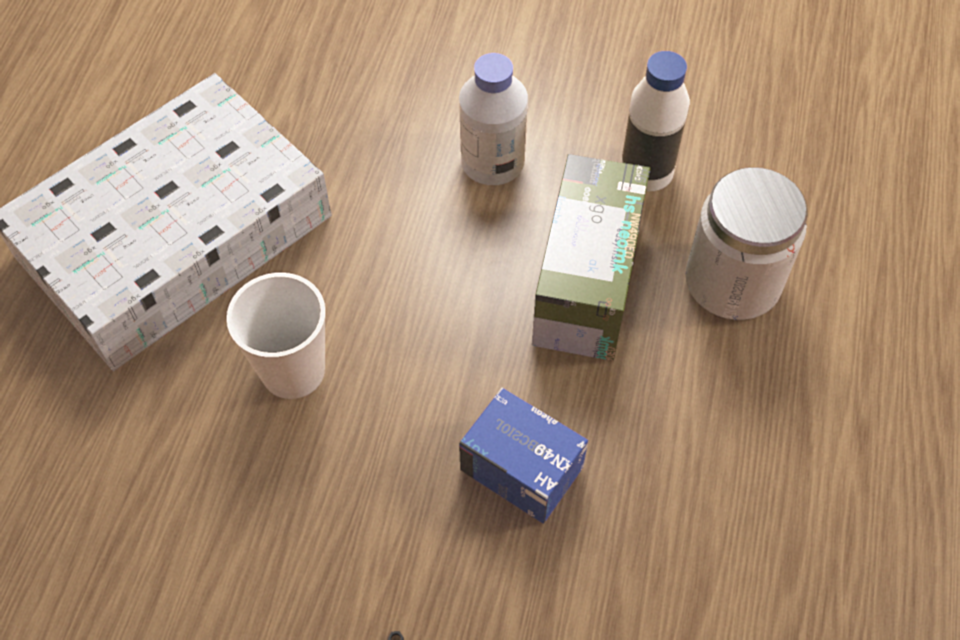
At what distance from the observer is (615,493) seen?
83.5 centimetres

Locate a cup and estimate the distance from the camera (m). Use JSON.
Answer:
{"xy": [281, 327], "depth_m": 0.877}

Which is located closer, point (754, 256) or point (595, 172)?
point (754, 256)

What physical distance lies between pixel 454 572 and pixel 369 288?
245mm

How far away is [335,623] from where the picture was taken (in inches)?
31.02

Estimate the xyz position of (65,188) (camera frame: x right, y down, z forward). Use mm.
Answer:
(-326, -103, 906)

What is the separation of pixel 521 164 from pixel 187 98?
283 millimetres

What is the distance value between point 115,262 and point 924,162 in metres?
0.67

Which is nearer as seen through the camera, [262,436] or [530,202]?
[262,436]

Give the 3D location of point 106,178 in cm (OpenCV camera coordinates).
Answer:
(-29.5, -11.2, 91.1)

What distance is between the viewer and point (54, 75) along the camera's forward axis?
1044 millimetres

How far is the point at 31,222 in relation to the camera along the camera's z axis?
89.0 centimetres

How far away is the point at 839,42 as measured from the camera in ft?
3.48

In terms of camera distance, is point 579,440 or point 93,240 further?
point 93,240

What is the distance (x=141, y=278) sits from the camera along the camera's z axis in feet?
2.83

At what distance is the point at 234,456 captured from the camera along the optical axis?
33.53 inches

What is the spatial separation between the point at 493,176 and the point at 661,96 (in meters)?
0.16

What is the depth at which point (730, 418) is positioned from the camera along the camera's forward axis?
866 millimetres
